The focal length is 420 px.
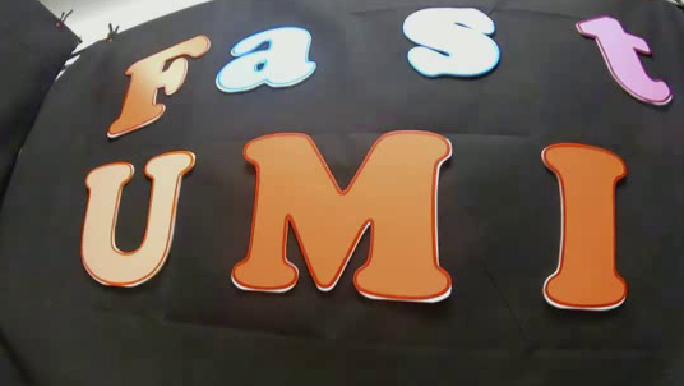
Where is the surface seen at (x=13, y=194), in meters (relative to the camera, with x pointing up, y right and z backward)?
(0.059, -0.941, -0.919)

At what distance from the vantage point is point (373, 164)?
27.15 inches

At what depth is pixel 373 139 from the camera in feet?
2.362

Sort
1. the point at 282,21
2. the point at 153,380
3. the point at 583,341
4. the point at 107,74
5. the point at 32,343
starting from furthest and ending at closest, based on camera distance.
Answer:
1. the point at 107,74
2. the point at 282,21
3. the point at 32,343
4. the point at 153,380
5. the point at 583,341

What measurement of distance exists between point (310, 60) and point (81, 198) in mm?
650

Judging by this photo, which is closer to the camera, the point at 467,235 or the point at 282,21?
the point at 467,235

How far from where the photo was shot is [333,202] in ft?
2.229

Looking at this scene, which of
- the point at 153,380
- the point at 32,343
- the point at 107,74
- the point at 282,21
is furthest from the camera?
the point at 107,74

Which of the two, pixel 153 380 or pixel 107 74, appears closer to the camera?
pixel 153 380

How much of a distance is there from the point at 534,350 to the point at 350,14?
89.3cm

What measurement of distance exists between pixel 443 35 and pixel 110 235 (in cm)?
87.2

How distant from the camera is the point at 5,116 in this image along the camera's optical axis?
0.945 metres

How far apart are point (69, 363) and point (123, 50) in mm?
1086

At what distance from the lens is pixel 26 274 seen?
776 millimetres

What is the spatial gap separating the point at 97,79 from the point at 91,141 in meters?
0.320

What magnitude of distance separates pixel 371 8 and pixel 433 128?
0.458 metres

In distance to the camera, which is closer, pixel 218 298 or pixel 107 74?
pixel 218 298

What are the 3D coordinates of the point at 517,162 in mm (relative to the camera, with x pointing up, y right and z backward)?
(69, 286, -630)

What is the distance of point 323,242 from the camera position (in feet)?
2.149

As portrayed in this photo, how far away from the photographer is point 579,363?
1.614 ft

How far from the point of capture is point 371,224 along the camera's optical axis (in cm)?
64.7

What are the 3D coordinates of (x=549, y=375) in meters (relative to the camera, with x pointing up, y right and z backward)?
(-0.278, 0.324, -0.499)

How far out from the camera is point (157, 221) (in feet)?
2.486
